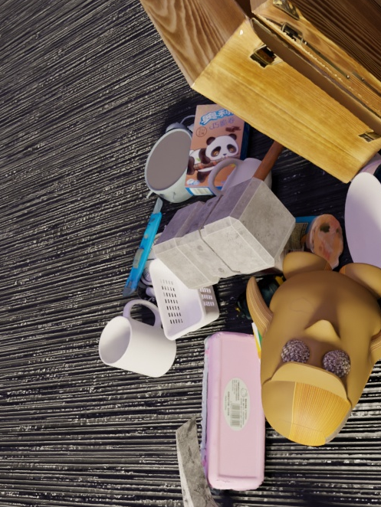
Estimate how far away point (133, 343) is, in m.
1.033
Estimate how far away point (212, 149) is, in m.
1.103
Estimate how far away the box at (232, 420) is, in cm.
92.9
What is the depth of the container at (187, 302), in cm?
105.0
